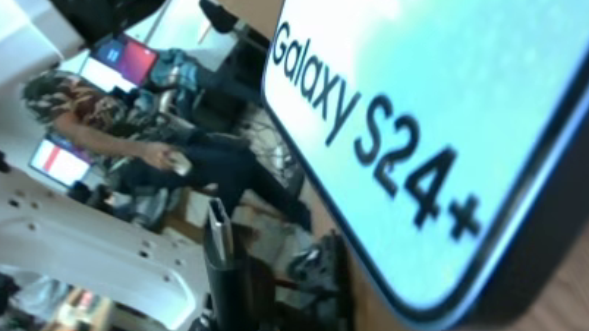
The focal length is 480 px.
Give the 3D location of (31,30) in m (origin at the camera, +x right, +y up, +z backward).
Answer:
(-0.128, 0.066, -0.219)

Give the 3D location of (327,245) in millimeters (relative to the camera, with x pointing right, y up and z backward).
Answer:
(38, -95, -570)

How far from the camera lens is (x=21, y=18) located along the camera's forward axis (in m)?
0.215

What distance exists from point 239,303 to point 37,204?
1.052ft

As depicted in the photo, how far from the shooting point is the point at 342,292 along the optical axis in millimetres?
518

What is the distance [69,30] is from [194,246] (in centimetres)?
24.4

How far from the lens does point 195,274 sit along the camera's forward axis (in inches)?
15.26

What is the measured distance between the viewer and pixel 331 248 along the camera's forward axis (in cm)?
56.0

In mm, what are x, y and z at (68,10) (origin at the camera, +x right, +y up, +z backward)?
(-104, 71, -210)

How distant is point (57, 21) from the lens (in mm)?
214

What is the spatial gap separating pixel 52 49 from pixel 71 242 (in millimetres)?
174

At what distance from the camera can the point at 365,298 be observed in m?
0.505

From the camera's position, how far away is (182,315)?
38.5 cm

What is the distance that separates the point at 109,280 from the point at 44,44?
20.8 centimetres

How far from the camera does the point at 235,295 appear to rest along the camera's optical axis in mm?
81

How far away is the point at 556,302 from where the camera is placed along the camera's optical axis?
342 mm
